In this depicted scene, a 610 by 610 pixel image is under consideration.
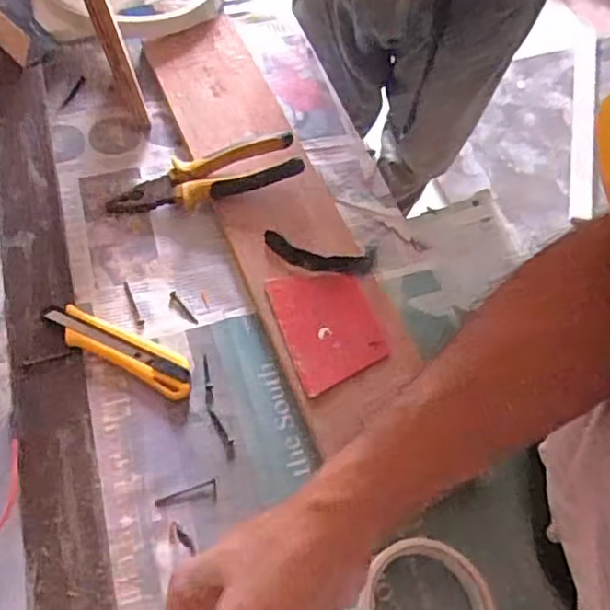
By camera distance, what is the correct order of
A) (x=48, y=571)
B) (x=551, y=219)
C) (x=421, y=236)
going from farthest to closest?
(x=551, y=219) > (x=421, y=236) > (x=48, y=571)

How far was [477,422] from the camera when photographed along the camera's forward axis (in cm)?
38.5

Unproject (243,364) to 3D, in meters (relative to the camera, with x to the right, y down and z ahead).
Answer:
(-0.054, 0.051, 0.571)

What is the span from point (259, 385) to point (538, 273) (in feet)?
0.848

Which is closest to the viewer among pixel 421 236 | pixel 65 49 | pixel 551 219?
pixel 65 49

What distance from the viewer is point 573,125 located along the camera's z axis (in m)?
1.668

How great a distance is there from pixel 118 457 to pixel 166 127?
34.9 cm

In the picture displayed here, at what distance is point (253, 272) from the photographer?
60.3 centimetres

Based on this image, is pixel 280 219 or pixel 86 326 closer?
pixel 86 326

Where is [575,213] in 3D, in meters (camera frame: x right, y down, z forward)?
(0.632, -0.218, 1.601)

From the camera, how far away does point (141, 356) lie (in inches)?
21.56

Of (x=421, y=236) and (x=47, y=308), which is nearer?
(x=47, y=308)

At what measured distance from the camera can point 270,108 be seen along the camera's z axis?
2.294ft

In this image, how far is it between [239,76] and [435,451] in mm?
483

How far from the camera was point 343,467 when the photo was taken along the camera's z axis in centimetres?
35.8

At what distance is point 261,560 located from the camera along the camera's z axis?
13.14 inches

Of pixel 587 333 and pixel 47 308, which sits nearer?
pixel 587 333

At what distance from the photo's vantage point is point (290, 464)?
1.770ft

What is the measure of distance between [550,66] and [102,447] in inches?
67.64

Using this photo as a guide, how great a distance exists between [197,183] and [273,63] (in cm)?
21.2

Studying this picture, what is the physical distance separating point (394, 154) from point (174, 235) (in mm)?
656

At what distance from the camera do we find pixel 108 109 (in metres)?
0.678

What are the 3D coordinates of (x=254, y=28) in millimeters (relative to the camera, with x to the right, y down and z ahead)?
(-59, -326, 744)
